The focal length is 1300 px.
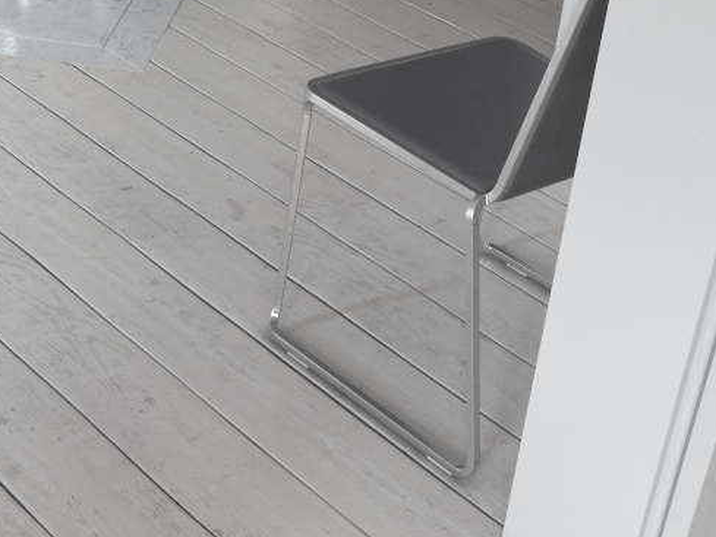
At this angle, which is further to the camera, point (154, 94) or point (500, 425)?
point (154, 94)

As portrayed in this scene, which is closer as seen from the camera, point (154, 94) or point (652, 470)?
point (652, 470)

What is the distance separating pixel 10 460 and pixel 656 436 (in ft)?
3.07

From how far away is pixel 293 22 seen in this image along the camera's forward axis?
356 cm

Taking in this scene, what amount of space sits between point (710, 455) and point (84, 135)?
1767 millimetres

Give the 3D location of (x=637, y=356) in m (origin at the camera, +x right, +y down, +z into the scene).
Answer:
(0.34, 0.11, 1.56)

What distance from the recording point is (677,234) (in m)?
1.46

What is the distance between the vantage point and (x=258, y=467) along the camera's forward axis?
195 centimetres

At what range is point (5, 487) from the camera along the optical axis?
188 cm

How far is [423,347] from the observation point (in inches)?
89.2

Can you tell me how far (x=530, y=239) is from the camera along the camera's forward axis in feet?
8.69

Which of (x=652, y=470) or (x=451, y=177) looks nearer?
(x=652, y=470)

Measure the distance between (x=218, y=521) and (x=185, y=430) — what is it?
21cm

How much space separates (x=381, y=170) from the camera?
2851 millimetres

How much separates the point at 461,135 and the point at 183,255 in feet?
2.34

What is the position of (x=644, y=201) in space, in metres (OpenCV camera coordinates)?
(0.33, -0.08, 1.48)

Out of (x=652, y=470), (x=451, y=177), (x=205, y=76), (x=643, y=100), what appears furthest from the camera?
(x=205, y=76)

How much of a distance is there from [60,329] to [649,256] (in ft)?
3.62

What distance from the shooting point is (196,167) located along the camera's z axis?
9.11 ft

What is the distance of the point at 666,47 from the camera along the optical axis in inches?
55.2

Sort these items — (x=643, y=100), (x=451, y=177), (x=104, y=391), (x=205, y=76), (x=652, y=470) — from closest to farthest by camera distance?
(x=643, y=100) → (x=652, y=470) → (x=451, y=177) → (x=104, y=391) → (x=205, y=76)

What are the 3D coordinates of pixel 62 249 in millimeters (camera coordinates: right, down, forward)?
(-537, -33, 2441)

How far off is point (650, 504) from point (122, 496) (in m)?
0.75
